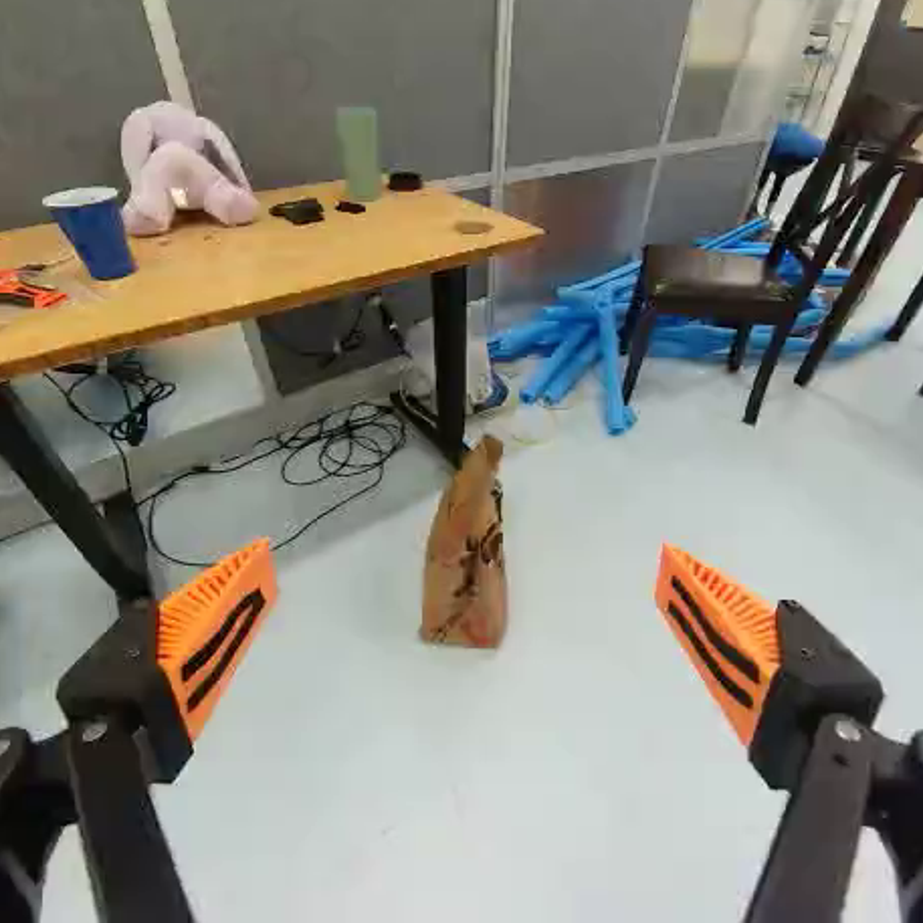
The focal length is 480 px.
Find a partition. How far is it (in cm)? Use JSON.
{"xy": [344, 57], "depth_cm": 111.2}
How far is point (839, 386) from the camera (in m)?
1.83
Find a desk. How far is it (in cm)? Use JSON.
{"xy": [293, 269], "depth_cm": 78.3}
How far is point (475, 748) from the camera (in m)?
0.89
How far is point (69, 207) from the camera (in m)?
0.67
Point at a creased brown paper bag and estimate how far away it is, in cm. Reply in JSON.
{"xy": [467, 556], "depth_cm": 89.8}
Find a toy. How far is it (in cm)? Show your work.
Location: (182, 170)
Endpoints: (123, 172), (239, 158)
Span in the image = √((239 − 123)² + (172 − 158)²) = 117 px
True span ≈ 22.1 cm
Depth = focal length × true span / span in the image = 480 × 22.1 / 117 = 90.7 cm
